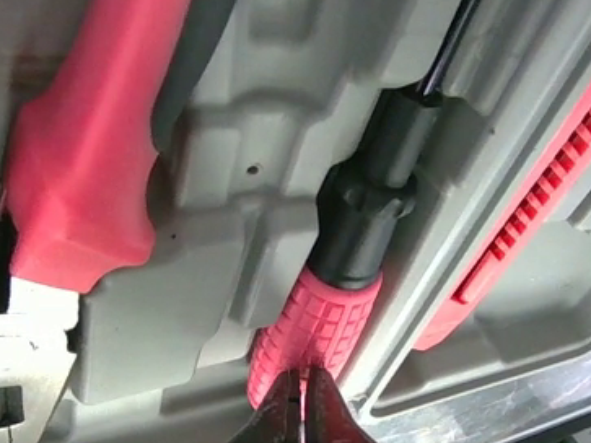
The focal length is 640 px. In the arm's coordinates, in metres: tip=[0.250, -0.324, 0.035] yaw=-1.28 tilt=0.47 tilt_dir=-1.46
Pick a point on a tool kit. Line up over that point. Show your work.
Tool kit: pixel (124, 163)
Spot straight below the gripper: (281, 348)
Gap right in the picture ≈ -0.024 m
Gap up in the picture ≈ 0.077 m
Picture right, in the arm's axes = (cos(yaw), sin(yaw)) = (cos(-1.28), sin(-1.28)) = (0.287, -0.958)
Picture up, in the arm's axes = (-sin(yaw), cos(yaw)) = (0.958, 0.287)
Move = gap right × picture right + gap up × picture up = -0.024 × (0.287, -0.958) + 0.077 × (0.958, 0.287) = (0.067, 0.045) m
Target = tip + move = (0.250, -0.324) + (0.067, 0.045) = (0.317, -0.279) m
Distance to move = √(0.067² + 0.045²) = 0.081 m
Lined up before moving (within 0.02 m)? 0.081 ≥ 0.02, so no
